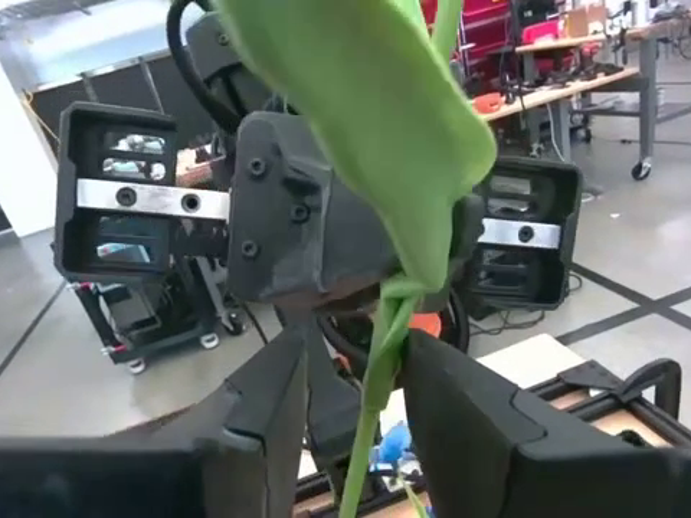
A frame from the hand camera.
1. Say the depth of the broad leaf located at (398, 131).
0.07 m
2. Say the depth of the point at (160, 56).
4.06 m
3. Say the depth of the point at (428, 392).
0.09 m
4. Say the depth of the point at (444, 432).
0.08 m
